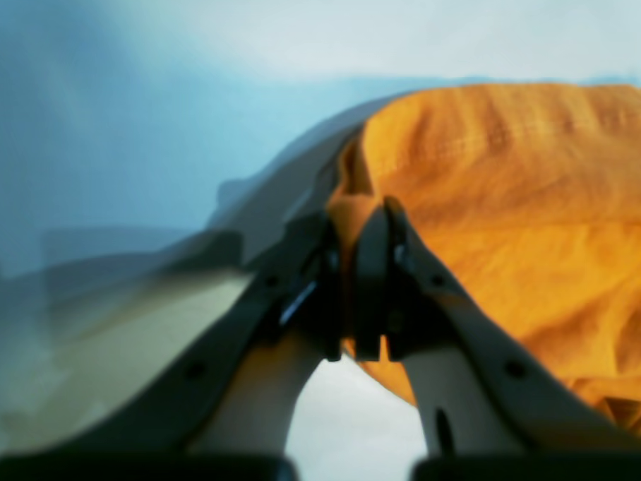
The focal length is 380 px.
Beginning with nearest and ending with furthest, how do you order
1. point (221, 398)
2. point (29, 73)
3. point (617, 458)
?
point (617, 458)
point (221, 398)
point (29, 73)

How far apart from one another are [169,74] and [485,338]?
105mm

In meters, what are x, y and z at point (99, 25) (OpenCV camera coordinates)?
(-0.055, -0.054, 0.101)

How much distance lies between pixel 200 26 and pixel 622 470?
12.9cm

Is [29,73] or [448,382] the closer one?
[448,382]

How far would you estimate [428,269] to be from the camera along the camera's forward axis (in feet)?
0.275

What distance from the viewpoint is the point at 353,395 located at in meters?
0.160

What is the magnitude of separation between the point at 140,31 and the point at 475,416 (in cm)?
11.9

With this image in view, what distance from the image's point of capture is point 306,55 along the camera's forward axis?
0.122 metres

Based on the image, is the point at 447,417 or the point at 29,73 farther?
the point at 29,73

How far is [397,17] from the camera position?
129 millimetres

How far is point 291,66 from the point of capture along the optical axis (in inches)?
4.79

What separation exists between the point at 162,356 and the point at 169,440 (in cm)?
8.6

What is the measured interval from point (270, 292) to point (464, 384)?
41 millimetres

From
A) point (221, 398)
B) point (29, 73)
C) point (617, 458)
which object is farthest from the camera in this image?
point (29, 73)

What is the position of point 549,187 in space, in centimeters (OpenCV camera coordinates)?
(9.3, -2.2, 14.7)

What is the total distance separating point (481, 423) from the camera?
57mm

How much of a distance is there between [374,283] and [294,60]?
0.249ft

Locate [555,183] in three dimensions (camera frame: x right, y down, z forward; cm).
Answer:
(9.6, -2.3, 14.8)

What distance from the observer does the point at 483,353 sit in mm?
61

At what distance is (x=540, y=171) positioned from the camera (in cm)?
14.6

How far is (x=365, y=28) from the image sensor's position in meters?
0.126
